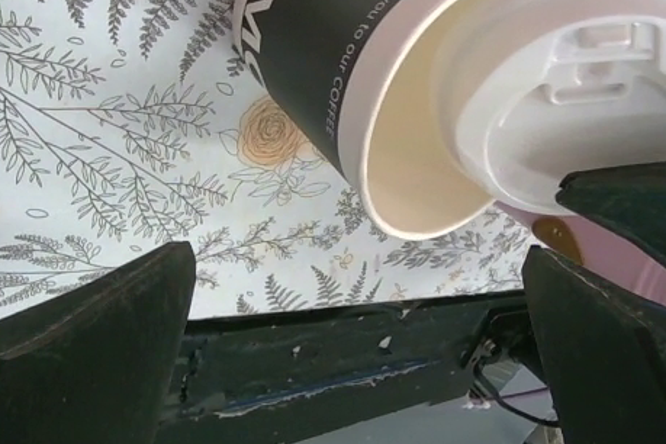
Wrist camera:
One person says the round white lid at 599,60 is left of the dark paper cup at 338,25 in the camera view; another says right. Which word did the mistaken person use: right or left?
left

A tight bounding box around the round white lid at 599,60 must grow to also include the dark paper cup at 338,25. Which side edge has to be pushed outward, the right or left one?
left

